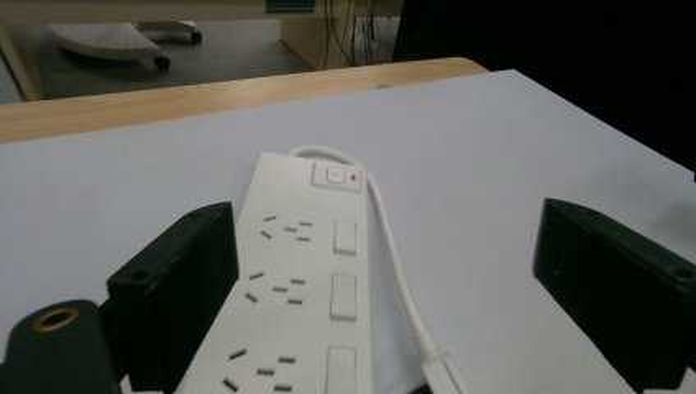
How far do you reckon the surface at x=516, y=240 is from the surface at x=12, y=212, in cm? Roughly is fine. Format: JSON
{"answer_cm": 37}
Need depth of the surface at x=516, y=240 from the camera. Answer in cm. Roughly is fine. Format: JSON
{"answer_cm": 30}
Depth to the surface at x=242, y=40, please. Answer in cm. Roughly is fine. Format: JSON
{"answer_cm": 200}
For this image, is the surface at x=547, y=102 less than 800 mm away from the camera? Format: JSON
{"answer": true}
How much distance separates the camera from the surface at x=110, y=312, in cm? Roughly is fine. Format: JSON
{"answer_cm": 6}
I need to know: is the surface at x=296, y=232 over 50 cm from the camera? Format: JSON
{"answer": false}
